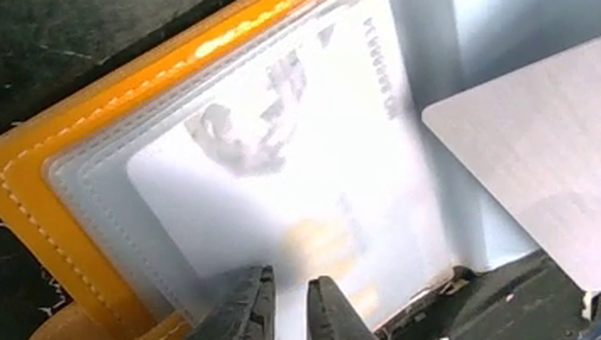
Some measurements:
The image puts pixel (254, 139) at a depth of 128 mm.
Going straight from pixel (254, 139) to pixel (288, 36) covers 19 mm.
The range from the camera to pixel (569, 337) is 284 mm.
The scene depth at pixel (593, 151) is 145 mm.
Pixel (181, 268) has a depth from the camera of 136 mm.
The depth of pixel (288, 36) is 121 mm.
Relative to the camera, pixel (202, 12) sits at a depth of 121 mm.
